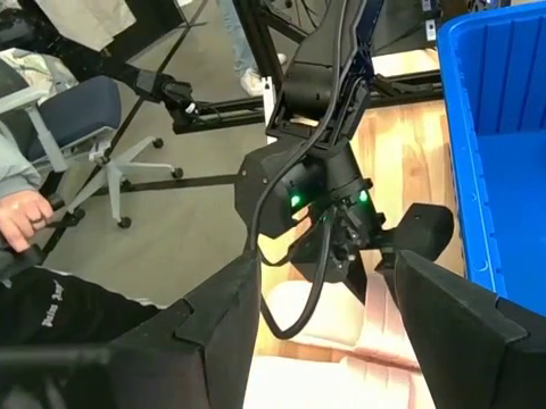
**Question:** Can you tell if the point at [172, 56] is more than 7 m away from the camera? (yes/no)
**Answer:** No.

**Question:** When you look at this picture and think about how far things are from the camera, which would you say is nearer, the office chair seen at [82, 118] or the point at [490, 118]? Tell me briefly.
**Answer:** The point at [490, 118], it seems.

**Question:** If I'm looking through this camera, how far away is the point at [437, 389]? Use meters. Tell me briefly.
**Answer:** That's 0.081 m.

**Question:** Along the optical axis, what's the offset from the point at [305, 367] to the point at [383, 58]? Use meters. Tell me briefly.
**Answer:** 0.411 m.

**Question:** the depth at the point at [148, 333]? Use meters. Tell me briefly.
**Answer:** 0.061 m.

